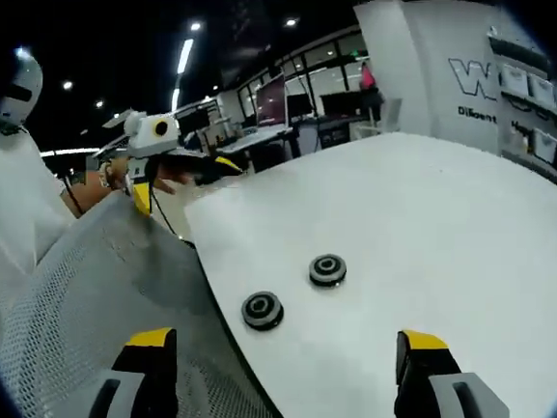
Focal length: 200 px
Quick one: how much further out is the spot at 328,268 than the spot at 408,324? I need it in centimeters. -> 8.1 cm.
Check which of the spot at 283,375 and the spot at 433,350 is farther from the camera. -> The spot at 283,375.
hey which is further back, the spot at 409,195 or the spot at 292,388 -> The spot at 409,195.
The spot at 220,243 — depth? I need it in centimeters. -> 34.6 cm.
